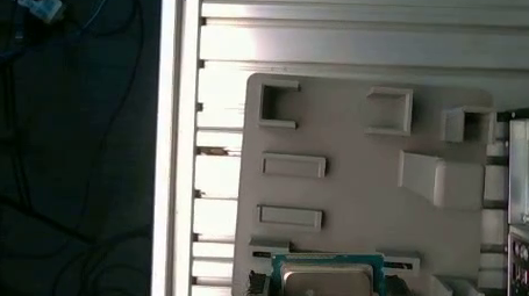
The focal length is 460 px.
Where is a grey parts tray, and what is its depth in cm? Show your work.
Position in the image: (359, 167)
Endpoints: (239, 187), (498, 202)
Size in pixels = √((498 − 239)² + (202 − 187)²) = 259 px
Physical size ≈ 23.4 cm
Depth = focal length × physical size ÷ size in pixels = 460 × 23.4 ÷ 259 = 41.6 cm
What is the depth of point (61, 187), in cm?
125.5
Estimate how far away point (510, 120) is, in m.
0.404
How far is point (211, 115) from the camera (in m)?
0.423
